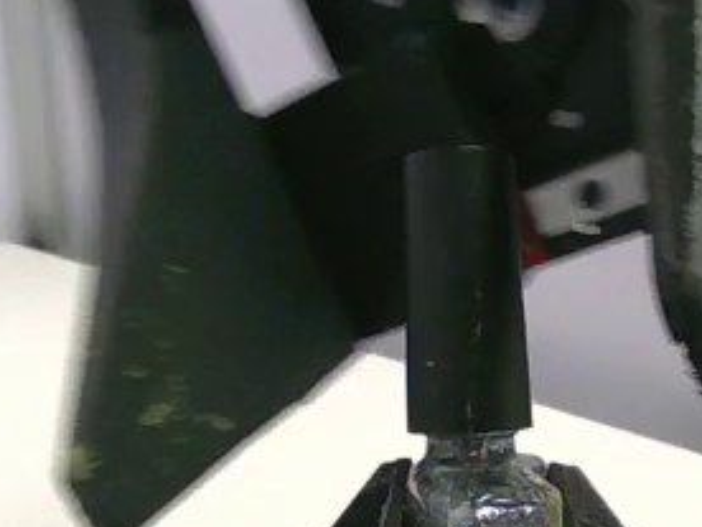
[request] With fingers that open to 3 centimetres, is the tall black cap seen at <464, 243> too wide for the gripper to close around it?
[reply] no
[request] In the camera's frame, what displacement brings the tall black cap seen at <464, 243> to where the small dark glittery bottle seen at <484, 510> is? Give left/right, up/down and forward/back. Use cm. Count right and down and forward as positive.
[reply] [+0.3, +3.4, -1.0]
